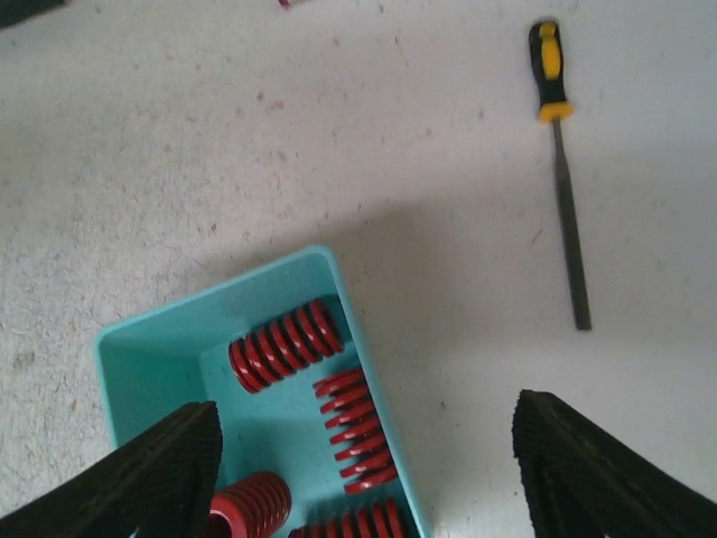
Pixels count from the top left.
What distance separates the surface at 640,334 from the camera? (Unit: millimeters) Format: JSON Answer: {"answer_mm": 209}
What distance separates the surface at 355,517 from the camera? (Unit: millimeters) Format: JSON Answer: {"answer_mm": 200}
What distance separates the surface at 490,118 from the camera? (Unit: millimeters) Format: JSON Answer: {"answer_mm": 249}
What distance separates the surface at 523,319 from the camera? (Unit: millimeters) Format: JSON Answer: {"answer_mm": 220}
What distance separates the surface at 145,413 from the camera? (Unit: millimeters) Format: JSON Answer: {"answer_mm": 189}
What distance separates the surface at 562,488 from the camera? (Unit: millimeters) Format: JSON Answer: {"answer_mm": 78}
